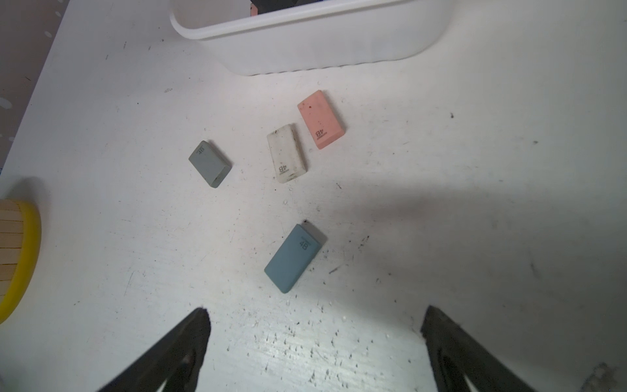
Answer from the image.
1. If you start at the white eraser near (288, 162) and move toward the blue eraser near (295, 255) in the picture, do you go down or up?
Down.
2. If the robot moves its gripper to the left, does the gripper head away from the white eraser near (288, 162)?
No.
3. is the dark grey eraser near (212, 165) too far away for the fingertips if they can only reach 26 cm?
No.
